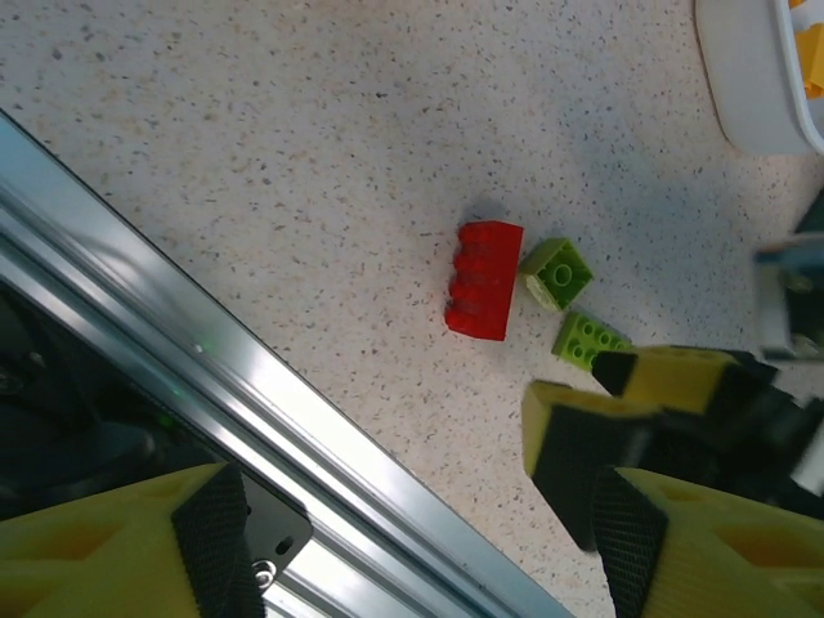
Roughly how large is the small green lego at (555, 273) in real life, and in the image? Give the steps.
Real span ≈ 3.8 cm
Edge pixels: (535, 248), (575, 297)
Apparent span = √((575 − 535)² + (297 − 248)²) = 63 px
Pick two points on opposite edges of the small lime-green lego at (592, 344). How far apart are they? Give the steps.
Real span ≈ 3.1 cm
Edge pixels: (581, 368), (602, 325)
Apparent span = √((602 − 581)² + (368 − 325)²) = 48 px
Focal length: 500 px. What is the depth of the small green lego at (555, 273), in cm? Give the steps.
Depth = focal length × real span / apparent span = 500 × 3.8 / 63 = 30.2 cm
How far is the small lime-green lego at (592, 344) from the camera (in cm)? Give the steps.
Depth = focal length × real span / apparent span = 500 × 3.1 / 48 = 32.3 cm
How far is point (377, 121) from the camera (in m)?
0.266
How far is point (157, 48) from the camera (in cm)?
22.4
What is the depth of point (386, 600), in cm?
30.3
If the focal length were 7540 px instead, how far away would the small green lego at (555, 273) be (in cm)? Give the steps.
Depth = focal length × real span / apparent span = 7540 × 3.8 / 63 = 454.8 cm
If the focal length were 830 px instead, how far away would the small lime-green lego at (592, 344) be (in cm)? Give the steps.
Depth = focal length × real span / apparent span = 830 × 3.1 / 48 = 53.6 cm
